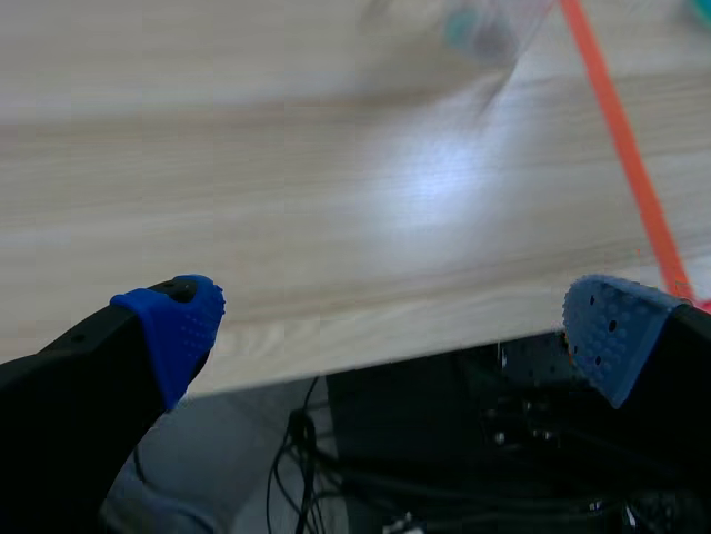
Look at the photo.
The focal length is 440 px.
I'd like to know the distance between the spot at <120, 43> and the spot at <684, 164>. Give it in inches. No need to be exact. about 18 inches
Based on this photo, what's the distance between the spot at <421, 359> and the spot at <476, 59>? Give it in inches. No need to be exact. about 12 inches
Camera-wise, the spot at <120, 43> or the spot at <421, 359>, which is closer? the spot at <120, 43>
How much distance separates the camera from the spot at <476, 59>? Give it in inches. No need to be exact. about 14 inches
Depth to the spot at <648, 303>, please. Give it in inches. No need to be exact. about 3 inches
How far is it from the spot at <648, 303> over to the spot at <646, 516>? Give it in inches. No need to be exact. about 18 inches
